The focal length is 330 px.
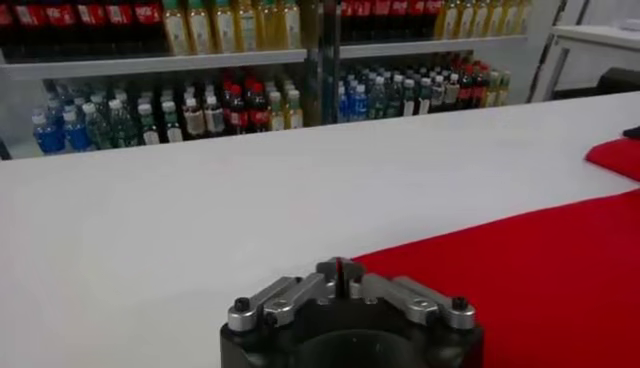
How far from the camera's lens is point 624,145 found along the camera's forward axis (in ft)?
1.27

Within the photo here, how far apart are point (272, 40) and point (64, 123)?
0.66 metres

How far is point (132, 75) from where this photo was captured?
1053 millimetres

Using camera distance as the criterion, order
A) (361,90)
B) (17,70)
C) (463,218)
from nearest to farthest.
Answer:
1. (463,218)
2. (17,70)
3. (361,90)

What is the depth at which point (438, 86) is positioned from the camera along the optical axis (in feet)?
4.24

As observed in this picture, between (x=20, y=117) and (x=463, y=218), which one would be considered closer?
(x=463, y=218)

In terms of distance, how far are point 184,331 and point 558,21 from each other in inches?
63.15

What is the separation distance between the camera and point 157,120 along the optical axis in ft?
3.47

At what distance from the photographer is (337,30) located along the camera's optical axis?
102.2 cm

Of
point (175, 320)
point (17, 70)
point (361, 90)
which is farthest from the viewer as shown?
point (361, 90)

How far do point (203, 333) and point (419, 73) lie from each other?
1317 millimetres

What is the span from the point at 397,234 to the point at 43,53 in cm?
108.3

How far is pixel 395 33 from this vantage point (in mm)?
1171

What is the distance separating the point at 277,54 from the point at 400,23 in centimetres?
47.5

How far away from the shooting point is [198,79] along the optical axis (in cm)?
111.0

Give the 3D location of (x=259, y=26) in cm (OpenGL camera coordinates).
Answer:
(-19.8, 50.1, -101.9)

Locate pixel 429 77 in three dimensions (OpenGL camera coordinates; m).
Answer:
(0.422, 0.434, -1.296)

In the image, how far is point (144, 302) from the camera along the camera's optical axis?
195 mm

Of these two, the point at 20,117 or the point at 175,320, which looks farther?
the point at 20,117

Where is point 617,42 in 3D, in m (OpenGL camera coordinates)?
(0.941, 0.461, -1.041)

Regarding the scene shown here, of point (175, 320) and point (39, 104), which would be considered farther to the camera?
point (39, 104)

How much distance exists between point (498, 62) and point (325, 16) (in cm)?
89.1

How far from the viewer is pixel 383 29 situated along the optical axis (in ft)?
3.81
